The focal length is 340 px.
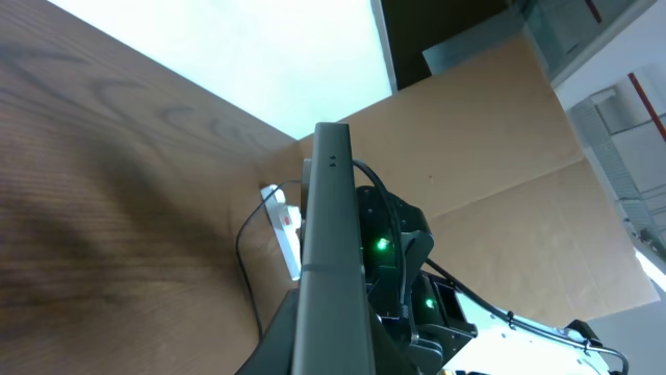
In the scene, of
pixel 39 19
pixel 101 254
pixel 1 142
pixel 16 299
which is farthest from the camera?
pixel 39 19

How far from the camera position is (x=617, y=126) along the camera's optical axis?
2.580 metres

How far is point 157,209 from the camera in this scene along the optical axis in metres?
0.417

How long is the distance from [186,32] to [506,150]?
84.4cm

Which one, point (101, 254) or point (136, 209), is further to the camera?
point (136, 209)

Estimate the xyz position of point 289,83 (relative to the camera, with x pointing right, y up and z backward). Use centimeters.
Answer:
(-10.7, 24.4, -78.8)

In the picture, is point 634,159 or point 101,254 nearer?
point 101,254

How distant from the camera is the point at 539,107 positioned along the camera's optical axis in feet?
3.068

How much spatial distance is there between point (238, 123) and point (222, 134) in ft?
0.354

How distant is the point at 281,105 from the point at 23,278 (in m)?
0.694

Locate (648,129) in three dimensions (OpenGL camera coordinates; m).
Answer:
(2.261, 0.424, -2.417)

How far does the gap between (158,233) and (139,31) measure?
0.968 feet

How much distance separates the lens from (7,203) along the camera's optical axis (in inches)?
10.46

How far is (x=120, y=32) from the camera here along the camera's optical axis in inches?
18.35

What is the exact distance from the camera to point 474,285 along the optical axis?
3.088ft

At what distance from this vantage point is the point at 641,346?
6.865 feet

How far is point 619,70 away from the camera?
2.333m
